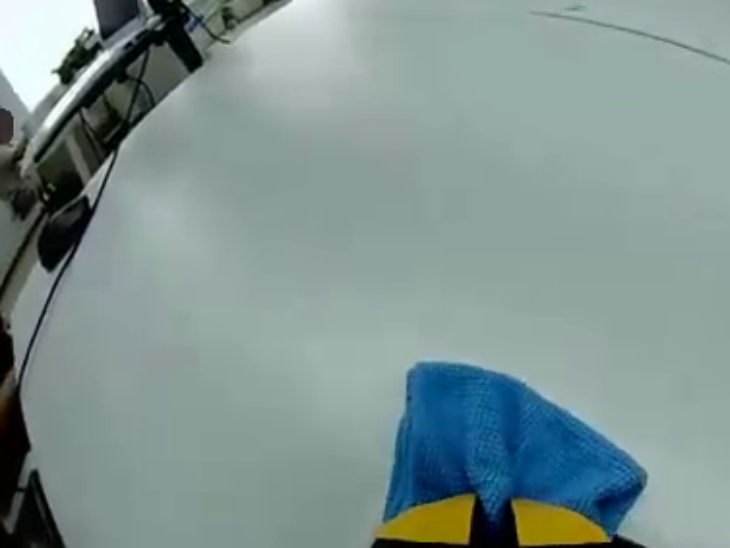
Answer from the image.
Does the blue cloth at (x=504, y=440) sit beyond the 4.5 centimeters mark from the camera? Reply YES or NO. YES
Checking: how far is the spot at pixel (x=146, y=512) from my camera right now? 17.0 centimeters
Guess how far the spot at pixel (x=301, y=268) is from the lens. 21.3 centimeters
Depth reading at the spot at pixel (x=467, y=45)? 30.2 centimeters
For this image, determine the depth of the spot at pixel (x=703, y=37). 23.5 centimeters
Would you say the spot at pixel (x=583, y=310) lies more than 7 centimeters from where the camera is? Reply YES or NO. YES
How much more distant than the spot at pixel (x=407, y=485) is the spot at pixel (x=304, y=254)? 10.0 centimeters
